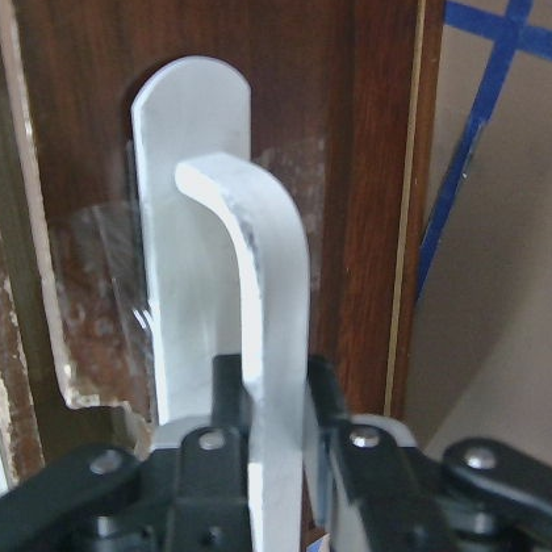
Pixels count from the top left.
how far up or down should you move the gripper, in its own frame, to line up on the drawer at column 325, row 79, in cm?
7.9 centimetres up
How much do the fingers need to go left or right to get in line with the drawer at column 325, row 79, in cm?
1.9 centimetres to the right
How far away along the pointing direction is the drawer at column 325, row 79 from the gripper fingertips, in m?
0.058 metres
